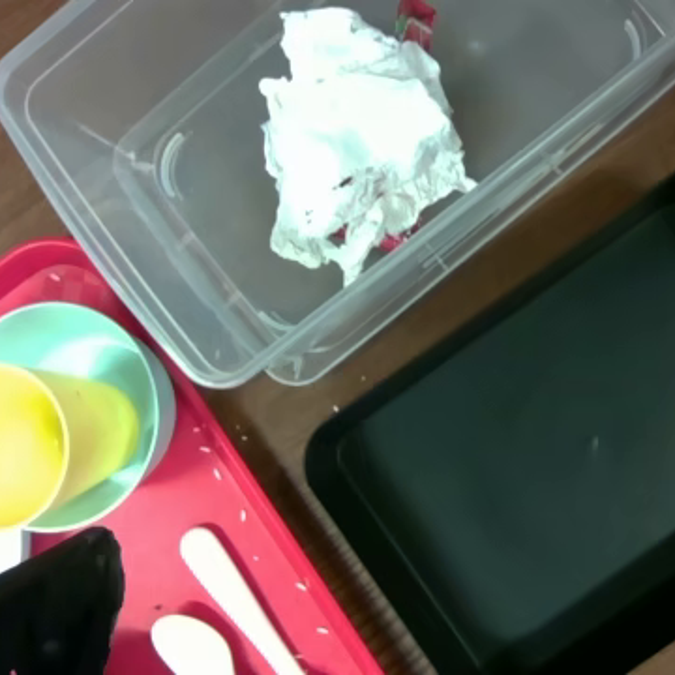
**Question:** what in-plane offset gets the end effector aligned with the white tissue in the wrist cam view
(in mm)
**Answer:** 28 mm left / 32 mm up

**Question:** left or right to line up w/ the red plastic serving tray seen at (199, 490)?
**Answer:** left

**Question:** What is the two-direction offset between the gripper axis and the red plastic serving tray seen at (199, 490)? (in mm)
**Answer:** 126 mm left / 159 mm down

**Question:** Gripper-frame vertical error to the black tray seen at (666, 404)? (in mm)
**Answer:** 105 mm down

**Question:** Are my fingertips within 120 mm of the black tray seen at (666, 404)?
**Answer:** no

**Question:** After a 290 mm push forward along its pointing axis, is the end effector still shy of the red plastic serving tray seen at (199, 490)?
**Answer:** no

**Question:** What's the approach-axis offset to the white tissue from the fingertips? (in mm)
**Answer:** ~257 mm

